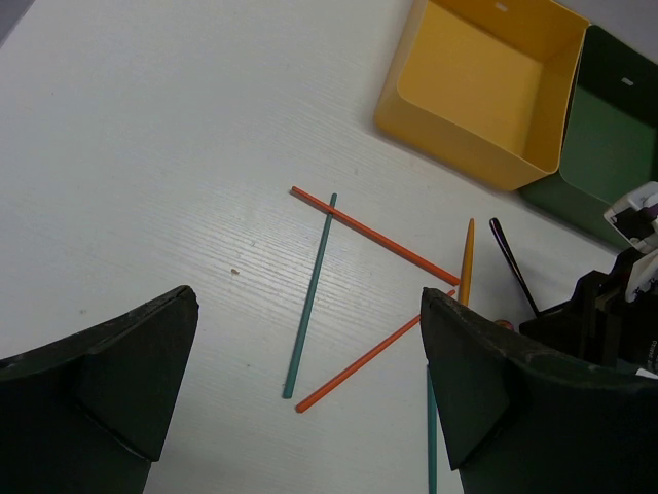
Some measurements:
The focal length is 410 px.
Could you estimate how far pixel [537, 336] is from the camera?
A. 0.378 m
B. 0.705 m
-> A. 0.378 m
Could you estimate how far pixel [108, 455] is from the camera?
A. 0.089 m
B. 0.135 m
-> A. 0.089 m
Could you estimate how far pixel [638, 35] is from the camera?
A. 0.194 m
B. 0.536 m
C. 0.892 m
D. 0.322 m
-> B. 0.536 m
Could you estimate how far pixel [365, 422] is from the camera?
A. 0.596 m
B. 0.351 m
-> B. 0.351 m
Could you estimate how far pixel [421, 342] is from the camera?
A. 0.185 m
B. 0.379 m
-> B. 0.379 m
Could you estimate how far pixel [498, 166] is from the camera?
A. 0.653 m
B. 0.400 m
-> B. 0.400 m
